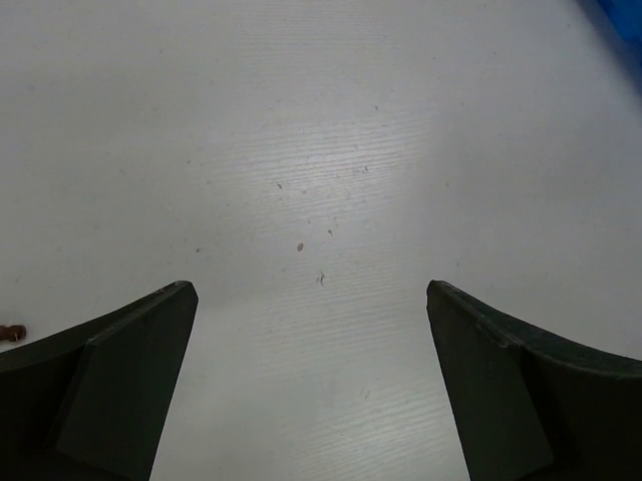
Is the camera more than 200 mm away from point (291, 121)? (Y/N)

Y

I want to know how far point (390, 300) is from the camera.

287 mm

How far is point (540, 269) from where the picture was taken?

315 mm

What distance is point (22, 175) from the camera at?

248 mm

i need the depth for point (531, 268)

313 mm

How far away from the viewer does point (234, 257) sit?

269 mm

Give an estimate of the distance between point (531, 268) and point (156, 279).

282 mm

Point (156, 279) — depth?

257 mm

